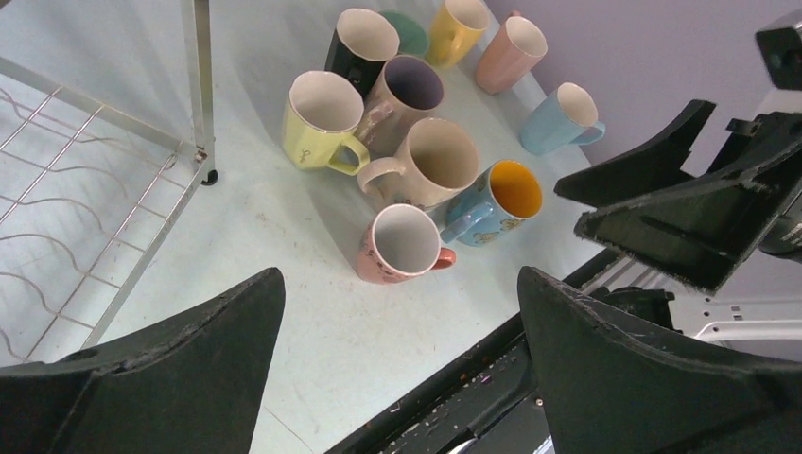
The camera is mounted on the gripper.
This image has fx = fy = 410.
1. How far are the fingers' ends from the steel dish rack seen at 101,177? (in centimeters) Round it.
Approx. 43 cm
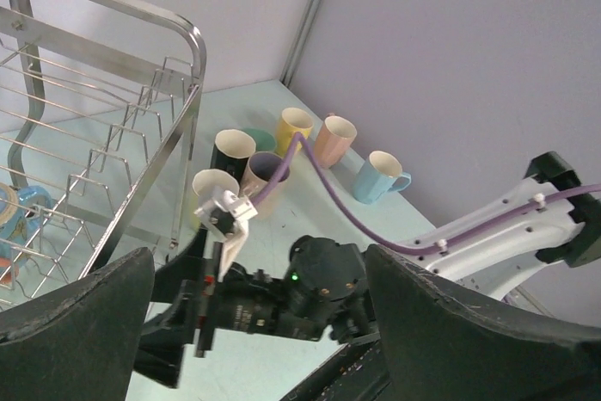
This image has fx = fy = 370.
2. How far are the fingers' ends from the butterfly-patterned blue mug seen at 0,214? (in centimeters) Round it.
Approx. 44 cm
